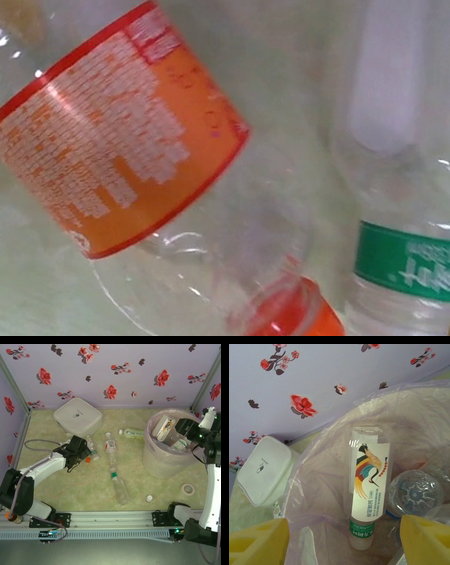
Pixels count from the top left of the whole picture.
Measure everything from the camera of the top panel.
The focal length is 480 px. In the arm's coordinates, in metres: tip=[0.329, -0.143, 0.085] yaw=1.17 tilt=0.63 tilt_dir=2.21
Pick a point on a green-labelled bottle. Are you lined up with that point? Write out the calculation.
Green-labelled bottle: pixel (421, 217)
Going straight down, the gripper lands at: (145, 236)
Gap right in the image ≈ 0.080 m
Gap up in the image ≈ 0.009 m
Image right, in the arm's axes = (cos(yaw), sin(yaw)) = (cos(1.17), sin(1.17)) = (0.390, 0.921)
Image up, in the arm's axes = (-sin(yaw), cos(yaw)) = (-0.921, 0.390)
Move = gap right × image right + gap up × image up = 0.080 × (0.390, 0.921) + 0.009 × (-0.921, 0.390) = (0.023, 0.077) m
Target = tip + move = (0.329, -0.143) + (0.023, 0.077) = (0.352, -0.066) m
Distance to move = √(0.023² + 0.077²) = 0.080 m
Lined up (within 0.02 m)? 0.080 ≥ 0.02, so no
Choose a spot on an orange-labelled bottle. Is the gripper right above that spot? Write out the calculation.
Orange-labelled bottle: pixel (113, 133)
Going straight down, the gripper lands at: (145, 236)
Gap right in the image ≈ -0.019 m
Gap up in the image ≈ 0.032 m
Image right, in the arm's axes = (cos(yaw), sin(yaw)) = (cos(1.17), sin(1.17)) = (0.390, 0.921)
Image up, in the arm's axes = (-sin(yaw), cos(yaw)) = (-0.921, 0.390)
Move = gap right × image right + gap up × image up = -0.019 × (0.390, 0.921) + 0.032 × (-0.921, 0.390) = (-0.037, -0.005) m
Target = tip + move = (0.329, -0.143) + (-0.037, -0.005) = (0.292, -0.148) m
Distance to move = √((-0.037)² + (-0.005)²) = 0.037 m
Lined up (within 0.02 m)? 0.037 ≥ 0.02, so no
